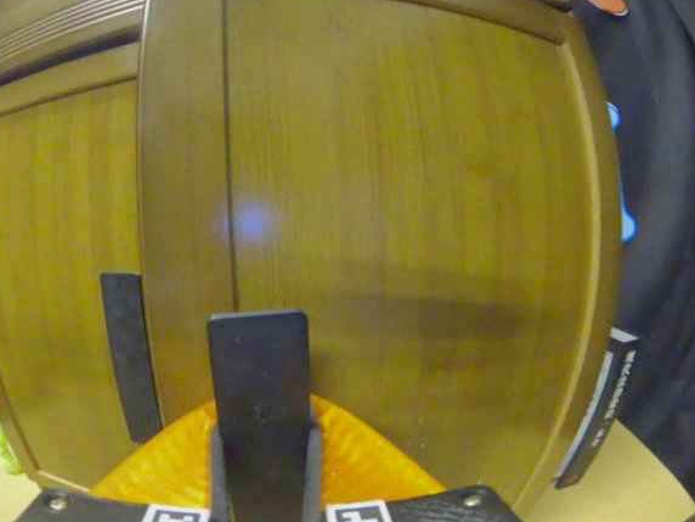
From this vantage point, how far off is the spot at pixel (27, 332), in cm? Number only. 26.5
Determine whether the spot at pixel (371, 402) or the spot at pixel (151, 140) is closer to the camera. spot at pixel (151, 140)
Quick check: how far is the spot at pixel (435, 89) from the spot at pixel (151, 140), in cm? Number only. 16.5
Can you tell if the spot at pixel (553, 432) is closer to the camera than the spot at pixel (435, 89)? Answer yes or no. No.
